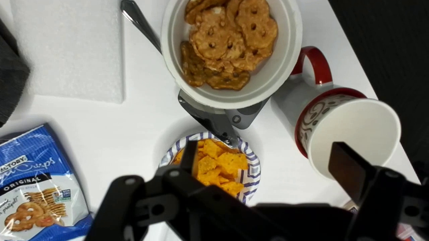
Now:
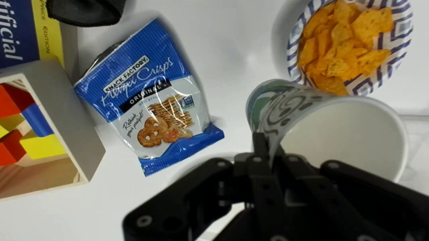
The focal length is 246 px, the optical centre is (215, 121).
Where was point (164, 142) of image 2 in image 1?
[37, 226]
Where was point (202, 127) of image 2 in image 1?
[75, 220]
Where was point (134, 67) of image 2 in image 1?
[13, 161]
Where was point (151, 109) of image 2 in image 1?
[28, 196]
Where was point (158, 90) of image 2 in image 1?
[37, 181]
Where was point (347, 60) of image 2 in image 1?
[212, 183]
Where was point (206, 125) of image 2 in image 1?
[82, 217]
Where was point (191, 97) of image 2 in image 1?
[69, 191]
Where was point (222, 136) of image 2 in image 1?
hidden
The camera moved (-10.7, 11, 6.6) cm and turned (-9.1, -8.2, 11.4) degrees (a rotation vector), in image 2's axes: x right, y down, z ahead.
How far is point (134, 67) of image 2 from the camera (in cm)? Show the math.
Match in image 1: (13, 161)
Lens distortion: small
With the camera's turn undone = (13, 161) rotated by (9.1, 8.2, -11.4) degrees = (76, 151)
Shift in y = 151 - 67 = 84 px
Pixels from centre = 151 - 121 = 30 px
Depth = (focal length * move down - pixels from centre * move ahead) / shift = (246 * 11 - 30 * 6.6) / 84 = (2706 - 198) / 84 = 2508 / 84 = 29.9 cm
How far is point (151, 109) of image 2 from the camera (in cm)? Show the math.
Match in image 1: (28, 196)
Lens distortion: small
With the camera's turn undone = (28, 196) rotated by (9.1, 8.2, -11.4) degrees = (97, 178)
Shift in y = 178 - 109 = 69 px
Pixels from centre = 178 - 121 = 57 px
Depth = (focal length * move down - pixels from centre * move ahead) / shift = (246 * 11 - 57 * 6.6) / 69 = (2706 - 376.2) / 69 = 2329.8 / 69 = 33.8 cm
